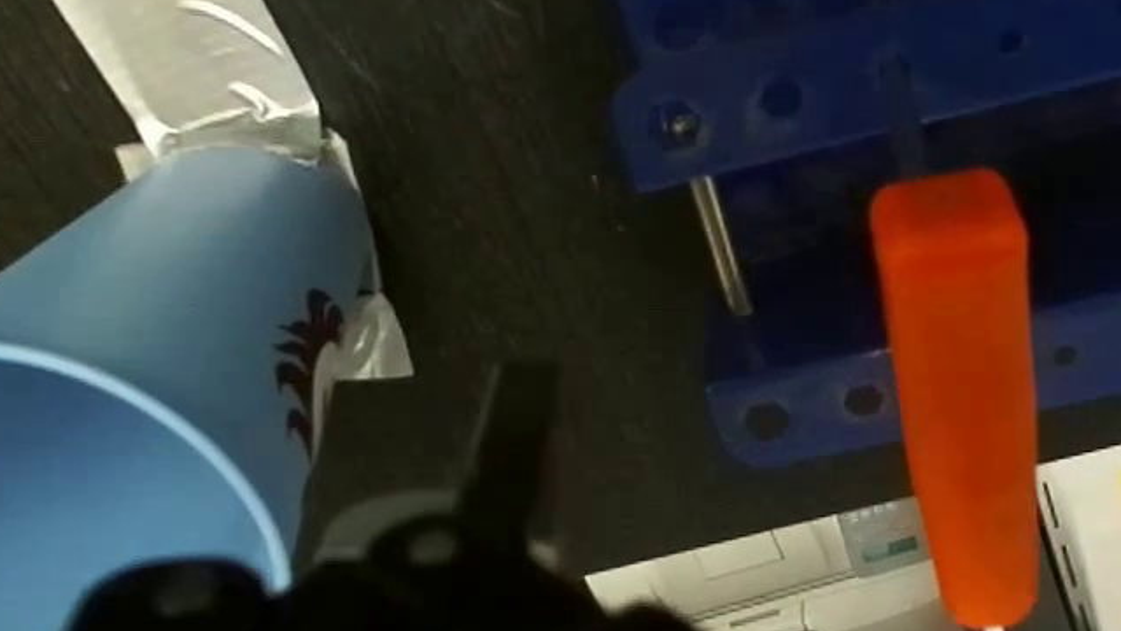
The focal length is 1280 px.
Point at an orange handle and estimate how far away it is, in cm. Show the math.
Location: (950, 232)
Edge pixels: (901, 412), (1034, 391)
Size in the image = √((1034 - 901)² + (412 - 391)²) = 135 px
Real size ≈ 1.6 cm
Distance = focal length × real size / size in the image = 1280 × 1.6 / 135 = 15.2 cm
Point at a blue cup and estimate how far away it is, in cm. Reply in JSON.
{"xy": [62, 442], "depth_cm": 27.5}
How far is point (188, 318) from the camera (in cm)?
23.0
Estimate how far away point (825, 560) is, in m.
1.325
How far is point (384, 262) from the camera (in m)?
0.337
